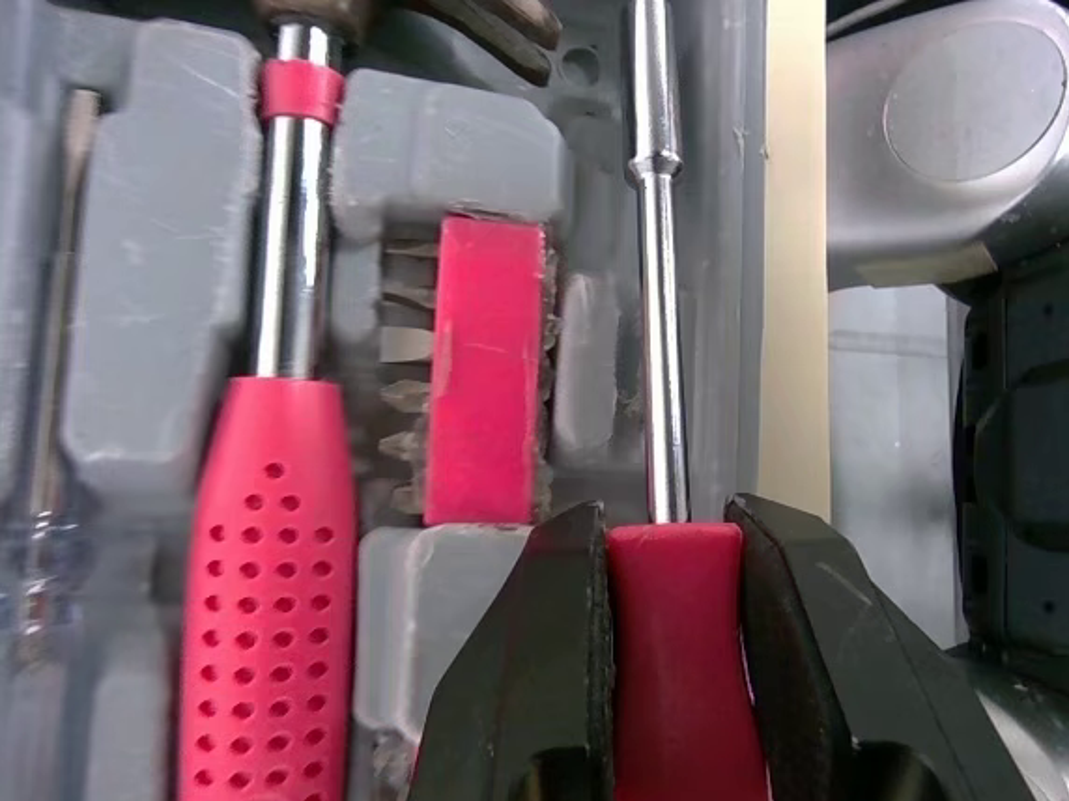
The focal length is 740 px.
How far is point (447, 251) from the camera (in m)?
0.114
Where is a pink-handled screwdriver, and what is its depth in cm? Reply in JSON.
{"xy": [268, 624], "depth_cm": 10.5}
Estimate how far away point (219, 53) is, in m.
0.108
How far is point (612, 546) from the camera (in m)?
0.087
